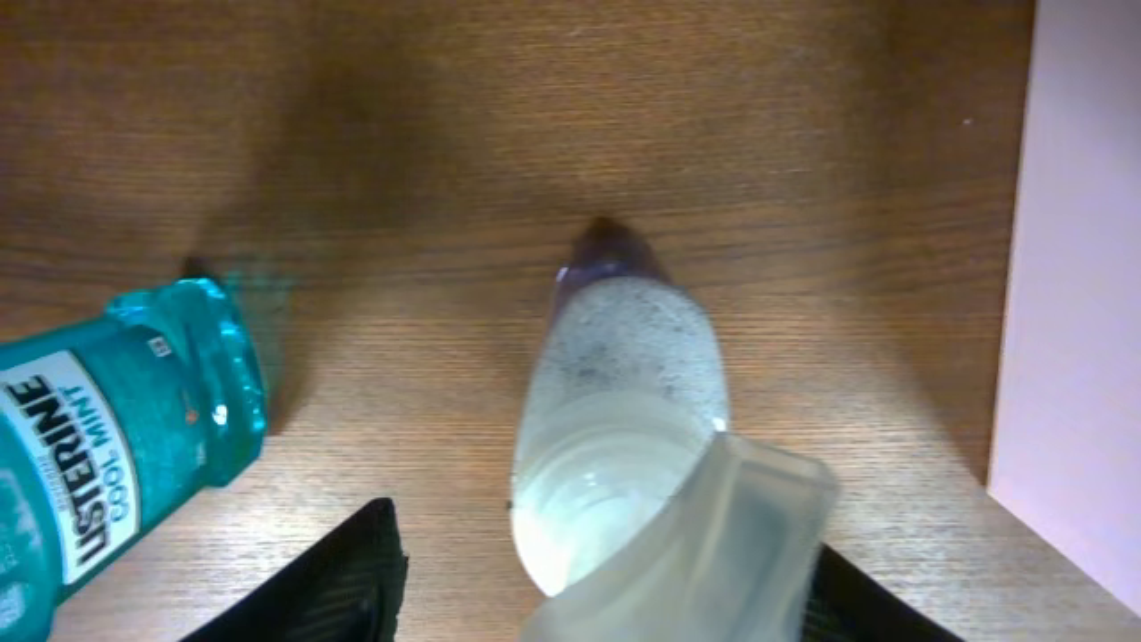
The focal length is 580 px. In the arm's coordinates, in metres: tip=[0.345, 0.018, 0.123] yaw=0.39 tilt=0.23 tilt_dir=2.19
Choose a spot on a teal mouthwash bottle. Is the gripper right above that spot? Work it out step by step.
Teal mouthwash bottle: at (132, 391)
Spot straight below the gripper: (574, 454)
Error right in the picture ≈ -0.132 m
Error up in the picture ≈ -0.005 m (measured in the arm's xy plane; from this camera angle, the point appears above the landing spot)
Picture right, in the arm's axes = (cos(yaw), sin(yaw)) = (cos(0.39), sin(0.39)) = (0.925, 0.380)
Picture up, in the arm's axes = (-sin(yaw), cos(yaw)) = (-0.380, 0.925)
Move = error right · picture right + error up · picture up = -0.132 · (0.925, 0.380) + (-0.005) · (-0.380, 0.925) = (-0.120, -0.055) m
New position = tip + move = (0.345, 0.018) + (-0.120, -0.055) = (0.225, -0.037) m
Length of the move = √((-0.120)² + (-0.055)²) = 0.132 m
Lined up (within 0.02 m)? 0.132 ≥ 0.02, so no
